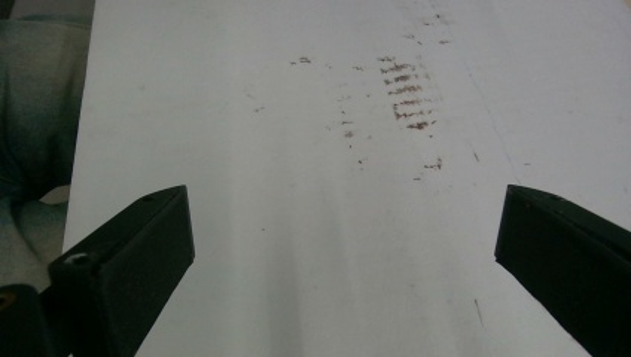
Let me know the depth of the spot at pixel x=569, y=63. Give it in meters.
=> 0.287 meters, roughly.
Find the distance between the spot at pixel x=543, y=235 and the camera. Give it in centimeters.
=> The depth is 7.8 centimeters.
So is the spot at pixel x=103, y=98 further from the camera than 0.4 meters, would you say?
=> no
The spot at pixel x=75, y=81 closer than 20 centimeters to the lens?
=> no
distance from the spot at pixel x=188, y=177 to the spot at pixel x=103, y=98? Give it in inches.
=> approx 3.5 inches
